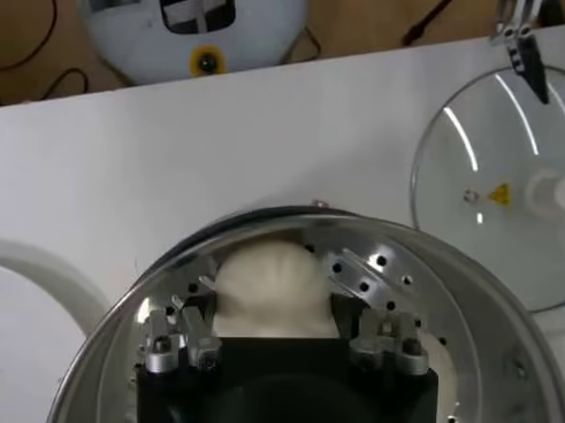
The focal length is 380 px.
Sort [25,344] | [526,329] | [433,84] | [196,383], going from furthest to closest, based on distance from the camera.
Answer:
[433,84] > [25,344] > [526,329] > [196,383]

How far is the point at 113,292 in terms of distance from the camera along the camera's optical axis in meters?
0.396

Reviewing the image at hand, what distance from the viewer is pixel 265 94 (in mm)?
418

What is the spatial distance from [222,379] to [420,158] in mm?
384

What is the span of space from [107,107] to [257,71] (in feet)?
0.538

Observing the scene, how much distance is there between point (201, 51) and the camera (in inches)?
35.61

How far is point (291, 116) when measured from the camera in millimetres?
425

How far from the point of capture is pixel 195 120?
0.405m

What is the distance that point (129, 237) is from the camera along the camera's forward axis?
0.397m

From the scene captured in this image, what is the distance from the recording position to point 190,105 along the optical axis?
40.3 cm

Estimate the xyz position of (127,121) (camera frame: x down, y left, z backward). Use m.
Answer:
(-0.095, 0.164, -0.391)

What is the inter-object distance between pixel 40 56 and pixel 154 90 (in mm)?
897

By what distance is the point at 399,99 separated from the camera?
44.8 cm

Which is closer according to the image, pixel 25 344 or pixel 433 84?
pixel 25 344

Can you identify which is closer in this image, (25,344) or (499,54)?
(25,344)

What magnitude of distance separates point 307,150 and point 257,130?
61mm

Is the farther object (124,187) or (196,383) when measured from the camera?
(124,187)

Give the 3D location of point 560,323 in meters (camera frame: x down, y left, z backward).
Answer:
(0.140, -0.346, -0.492)

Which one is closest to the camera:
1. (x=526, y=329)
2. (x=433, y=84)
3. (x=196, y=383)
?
(x=196, y=383)

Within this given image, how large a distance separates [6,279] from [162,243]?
0.158m

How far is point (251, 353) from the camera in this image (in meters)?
0.154

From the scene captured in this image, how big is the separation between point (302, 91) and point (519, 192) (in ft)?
0.952

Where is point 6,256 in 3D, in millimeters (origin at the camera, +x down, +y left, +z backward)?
(47, 289, -372)
